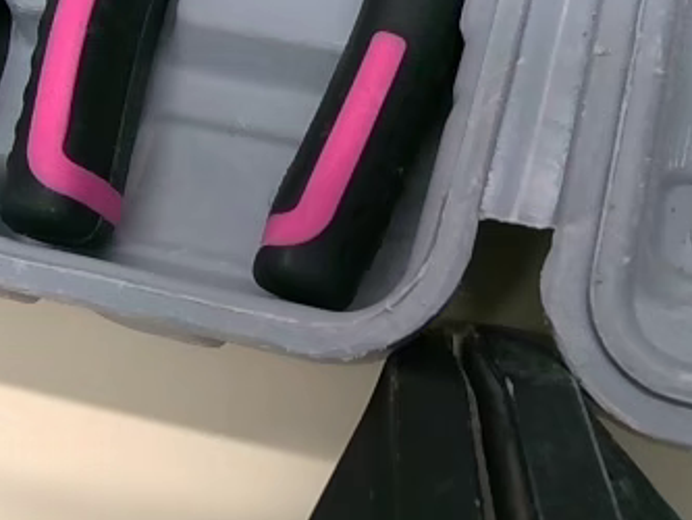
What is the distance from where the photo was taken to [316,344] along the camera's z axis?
0.266 feet

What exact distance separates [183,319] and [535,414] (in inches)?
1.42

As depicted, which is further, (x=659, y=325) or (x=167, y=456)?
(x=167, y=456)

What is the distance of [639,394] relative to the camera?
74 mm

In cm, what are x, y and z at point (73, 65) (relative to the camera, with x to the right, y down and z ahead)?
(-3.2, -2.3, 9.7)

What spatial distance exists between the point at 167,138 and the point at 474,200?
1.82 inches

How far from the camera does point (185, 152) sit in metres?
0.108

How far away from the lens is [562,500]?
0.064m

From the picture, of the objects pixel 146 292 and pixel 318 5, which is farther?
pixel 318 5

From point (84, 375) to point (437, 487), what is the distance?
0.063 metres

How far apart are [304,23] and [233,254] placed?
32 mm

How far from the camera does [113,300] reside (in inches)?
3.42

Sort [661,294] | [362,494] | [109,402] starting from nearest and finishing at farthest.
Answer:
[362,494] → [661,294] → [109,402]

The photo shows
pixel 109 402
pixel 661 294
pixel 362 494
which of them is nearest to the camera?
pixel 362 494

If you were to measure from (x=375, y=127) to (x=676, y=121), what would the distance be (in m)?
0.038

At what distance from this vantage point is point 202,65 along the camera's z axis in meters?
0.111

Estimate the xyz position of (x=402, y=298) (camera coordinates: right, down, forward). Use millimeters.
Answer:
(5, 4, 80)

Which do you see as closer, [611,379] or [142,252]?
[611,379]

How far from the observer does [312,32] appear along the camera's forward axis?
0.355 ft

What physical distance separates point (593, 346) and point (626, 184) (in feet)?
0.055

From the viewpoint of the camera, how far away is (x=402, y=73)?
0.089m

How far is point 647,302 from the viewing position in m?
0.078

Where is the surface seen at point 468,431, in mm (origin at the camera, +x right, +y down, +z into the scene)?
(11, 15, 73)
